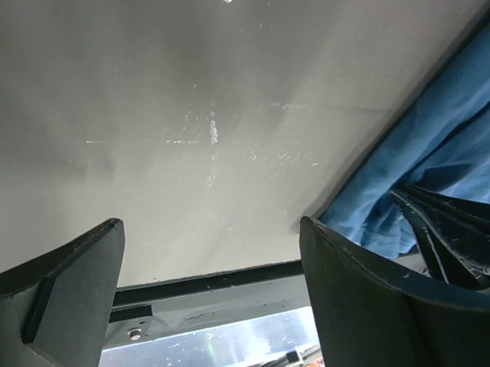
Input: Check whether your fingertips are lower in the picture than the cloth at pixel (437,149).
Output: yes
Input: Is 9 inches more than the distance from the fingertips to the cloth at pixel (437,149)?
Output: yes
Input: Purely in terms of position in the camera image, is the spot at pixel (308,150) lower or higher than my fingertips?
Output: higher
